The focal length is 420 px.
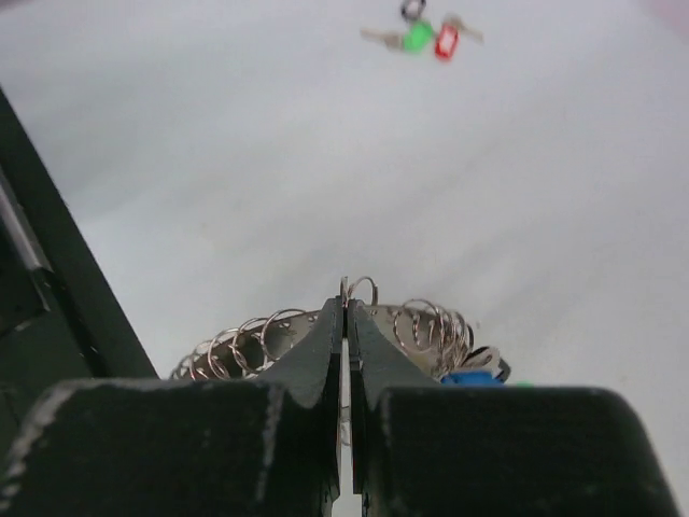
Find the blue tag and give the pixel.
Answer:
(468,378)

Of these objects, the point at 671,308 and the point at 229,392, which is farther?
the point at 671,308

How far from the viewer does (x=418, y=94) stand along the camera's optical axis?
457mm

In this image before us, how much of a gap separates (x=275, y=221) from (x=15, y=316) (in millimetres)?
227

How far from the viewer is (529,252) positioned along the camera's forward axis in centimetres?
39.9

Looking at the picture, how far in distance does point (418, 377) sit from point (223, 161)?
1.245 feet

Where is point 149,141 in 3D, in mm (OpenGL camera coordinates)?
(-199, 119, -416)

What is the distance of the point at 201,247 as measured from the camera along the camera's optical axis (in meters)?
0.38

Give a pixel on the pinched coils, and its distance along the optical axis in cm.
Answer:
(356, 288), 37.6 cm

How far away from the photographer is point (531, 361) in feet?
1.19

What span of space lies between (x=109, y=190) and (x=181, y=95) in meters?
0.13

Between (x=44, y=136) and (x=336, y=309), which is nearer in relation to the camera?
(x=336, y=309)

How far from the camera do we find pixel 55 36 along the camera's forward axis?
45.5 centimetres

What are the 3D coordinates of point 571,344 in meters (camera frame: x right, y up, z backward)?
(0.196, -0.074, -0.370)

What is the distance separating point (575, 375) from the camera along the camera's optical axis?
360 millimetres

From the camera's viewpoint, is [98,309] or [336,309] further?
[98,309]

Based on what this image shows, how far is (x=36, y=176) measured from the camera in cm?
40.0

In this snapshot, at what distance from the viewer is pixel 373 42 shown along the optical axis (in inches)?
18.89

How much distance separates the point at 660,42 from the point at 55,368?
2.391ft
